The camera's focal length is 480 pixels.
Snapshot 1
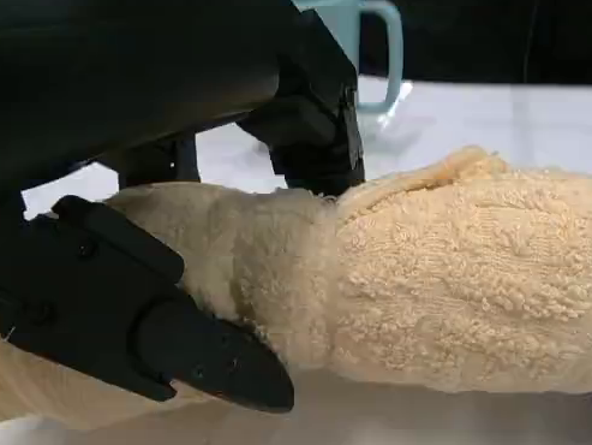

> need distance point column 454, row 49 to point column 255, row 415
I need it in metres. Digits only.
0.736
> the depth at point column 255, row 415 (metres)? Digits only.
0.158
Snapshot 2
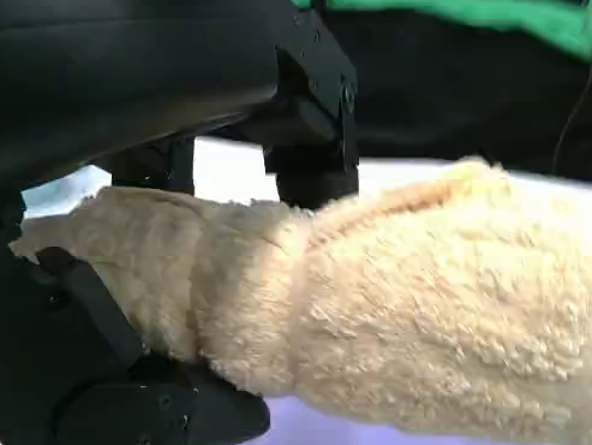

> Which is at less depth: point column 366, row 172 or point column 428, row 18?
point column 366, row 172
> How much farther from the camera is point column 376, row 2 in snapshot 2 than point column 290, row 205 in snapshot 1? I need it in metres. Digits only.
0.591
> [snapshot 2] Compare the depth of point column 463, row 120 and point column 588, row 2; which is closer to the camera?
point column 463, row 120
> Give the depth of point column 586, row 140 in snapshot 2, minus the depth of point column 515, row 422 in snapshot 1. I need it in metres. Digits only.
0.556
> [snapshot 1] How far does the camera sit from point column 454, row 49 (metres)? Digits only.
0.753
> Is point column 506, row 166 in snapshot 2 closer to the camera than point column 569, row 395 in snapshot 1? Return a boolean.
false
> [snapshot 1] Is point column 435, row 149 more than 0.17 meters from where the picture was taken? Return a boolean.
true
